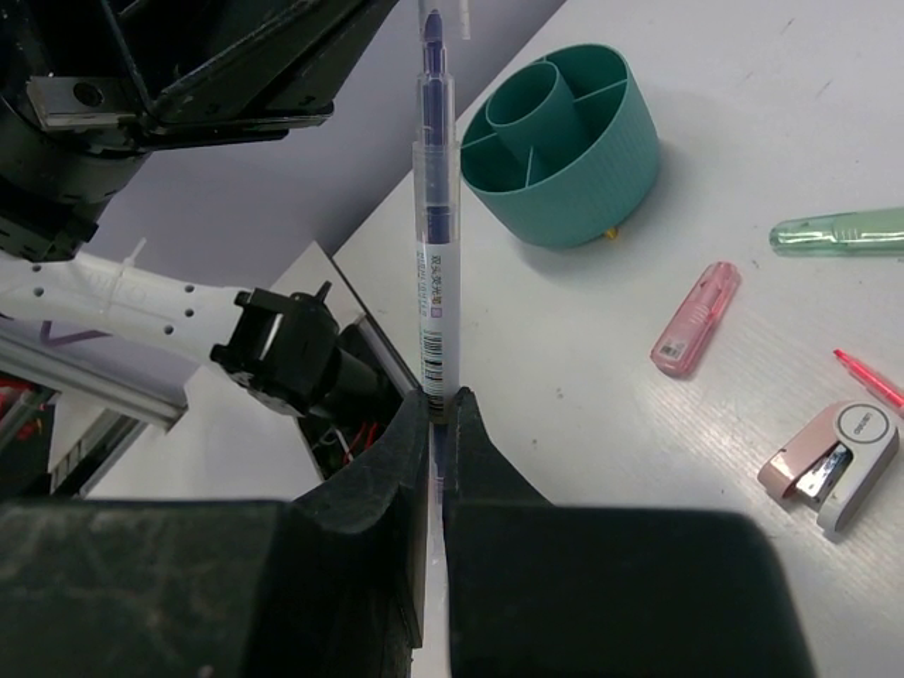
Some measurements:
the organizer located at (579, 175) width across (cm): 13.8
farther from camera (the organizer located at (579, 175) vs the pen located at (435, 240)): organizer
